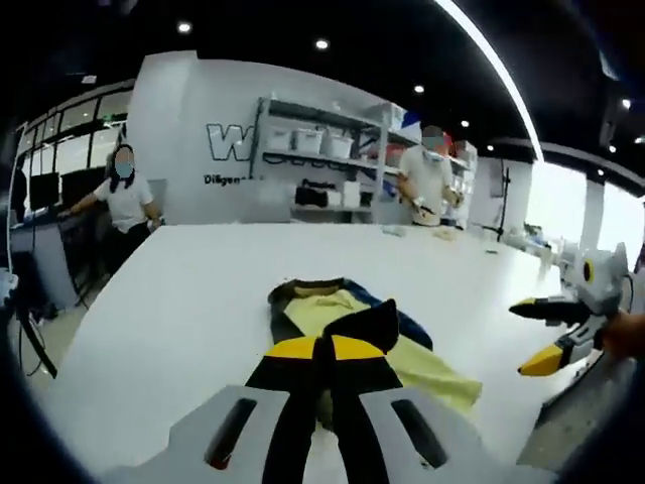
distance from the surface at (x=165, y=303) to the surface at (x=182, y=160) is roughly 2373 mm
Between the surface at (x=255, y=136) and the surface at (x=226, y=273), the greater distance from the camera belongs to the surface at (x=255, y=136).
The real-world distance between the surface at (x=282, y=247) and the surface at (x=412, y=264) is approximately 459 mm.
